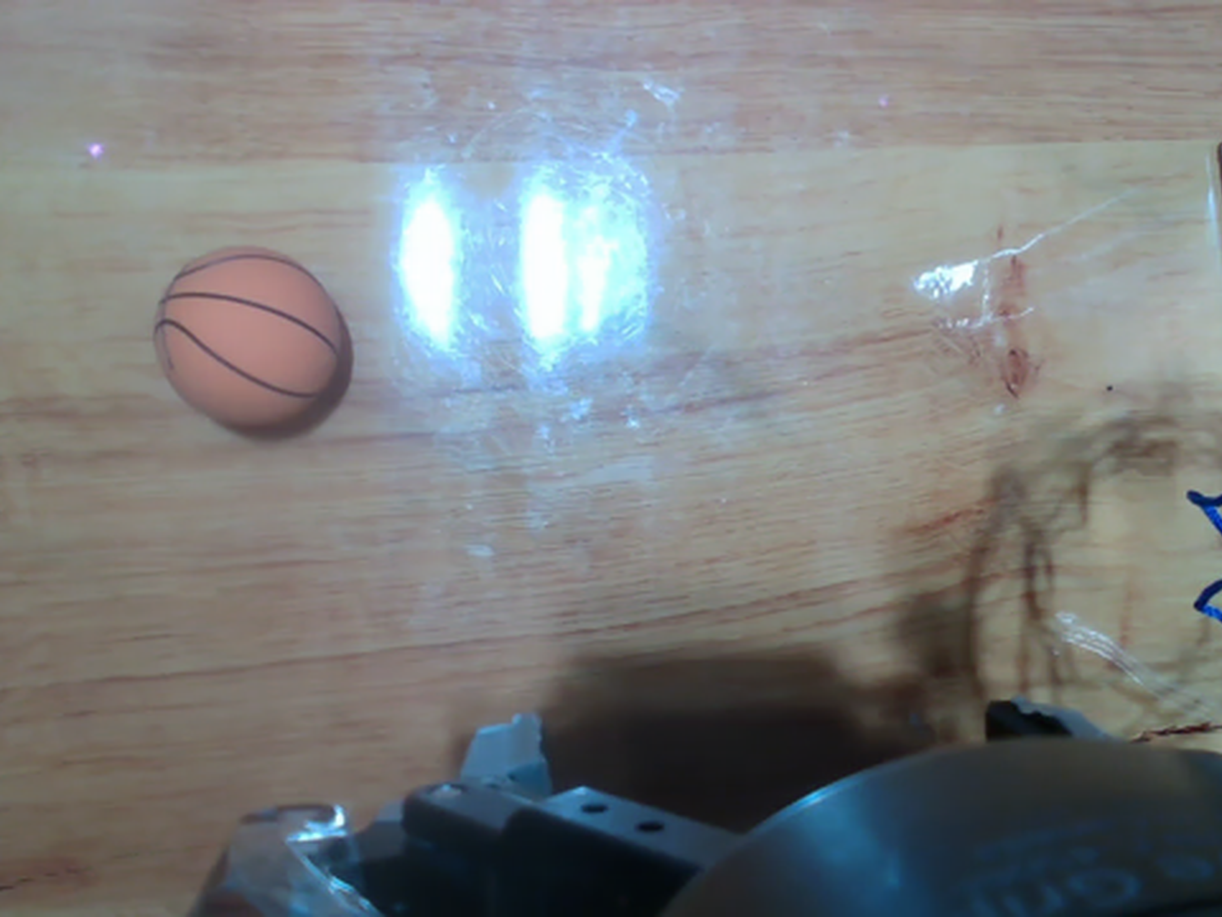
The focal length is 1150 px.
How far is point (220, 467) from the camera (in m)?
0.43
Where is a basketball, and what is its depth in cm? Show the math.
Position in the image: (250, 327)
Endpoints: (182, 271), (312, 401)
Size in the image = sqrt((312 - 182)^2 + (401 - 271)^2) = 184 px
Actual size: about 5.8 cm
Distance from the camera = focal length * actual size / size in the image = 1150 * 5.8 / 184 = 36.2 cm
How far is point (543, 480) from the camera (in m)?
0.43
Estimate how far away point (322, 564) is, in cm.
42.9
